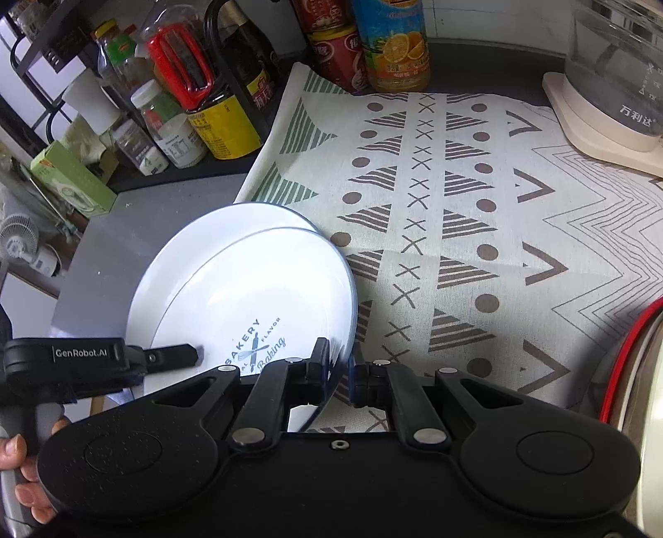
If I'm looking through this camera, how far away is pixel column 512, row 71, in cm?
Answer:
Roughly 30.1 cm
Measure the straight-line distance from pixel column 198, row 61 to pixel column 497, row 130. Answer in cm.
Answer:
Roughly 31.1 cm
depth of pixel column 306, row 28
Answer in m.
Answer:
Roughly 0.291 m
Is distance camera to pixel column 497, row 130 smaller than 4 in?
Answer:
No
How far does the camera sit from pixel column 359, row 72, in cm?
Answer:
Roughly 33.8 cm
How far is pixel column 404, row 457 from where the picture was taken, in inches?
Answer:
Roughly 2.0 in
